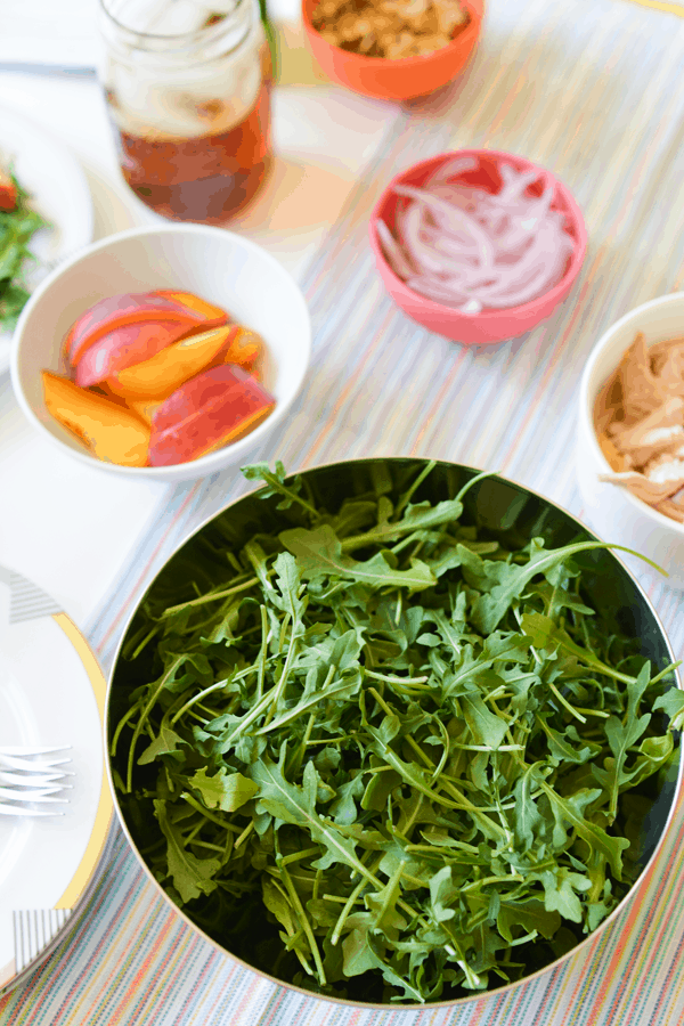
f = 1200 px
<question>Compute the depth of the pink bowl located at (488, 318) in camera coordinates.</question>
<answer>56.9 centimeters</answer>
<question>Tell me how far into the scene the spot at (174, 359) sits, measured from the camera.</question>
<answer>56.6 centimeters</answer>
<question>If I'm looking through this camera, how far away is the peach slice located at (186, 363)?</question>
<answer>56.8 centimeters</answer>
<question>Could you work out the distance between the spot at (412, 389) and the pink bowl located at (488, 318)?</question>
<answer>5.8 centimeters</answer>
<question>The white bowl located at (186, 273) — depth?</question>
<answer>60.2 centimeters</answer>
